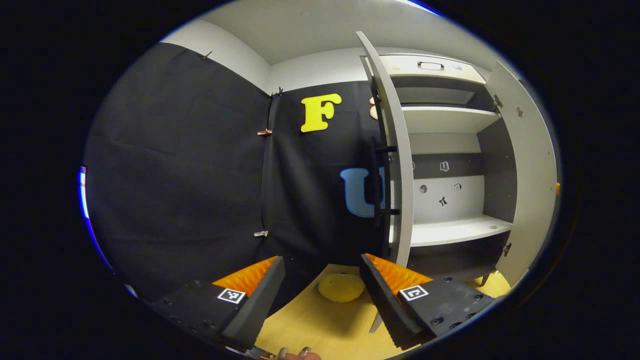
Question: Out of the spot at pixel (434, 83) and the spot at pixel (349, 64), which one is the farther away? Answer in a sentence.
Answer: When the spot at pixel (434, 83) and the spot at pixel (349, 64) are compared by camera distance, the farther is the spot at pixel (349, 64).

Question: depth of the spot at pixel (277, 64)
Answer in mm. A rough figure will do. Answer in a sentence.
Answer: From the viewpoint of this photo, the spot at pixel (277, 64) is 1464 mm away.

Question: distance from the spot at pixel (225, 250) to the spot at pixel (309, 272)? Answer in mm. A rough figure will do. Answer in a sentence.
Answer: The actual distance between the spot at pixel (225, 250) and the spot at pixel (309, 272) is close to 671 mm.

Question: From where this photo was taken, how far away is the spot at pixel (309, 272)? Answer in mm. A rough figure will do. Answer in a sentence.
Answer: The spot at pixel (309, 272) sits 1045 mm from the camera.

Question: Compared with the spot at pixel (258, 179), is the spot at pixel (225, 250) farther from the camera?
Answer: no

Question: If I'm looking through this camera, how far away is the spot at pixel (359, 104)? Answer in mm. A rough figure will do. Answer in a sentence.
Answer: The z-distance from the camera to the spot at pixel (359, 104) is 1004 mm.

Question: Can you estimate how far the spot at pixel (277, 64) is from the spot at pixel (359, 104)? Answer in mm. A rough figure will do. Answer in a sentence.
Answer: A string stretched from the spot at pixel (359, 104) to the spot at pixel (277, 64) would measure 1419 mm.

